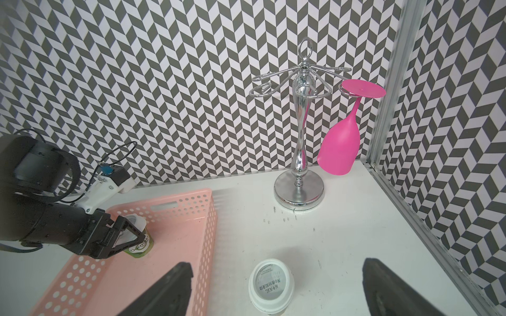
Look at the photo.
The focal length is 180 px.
Operator: How far do the arm's fingertips sit from the chrome stand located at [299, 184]?
Robot: 41.9 cm
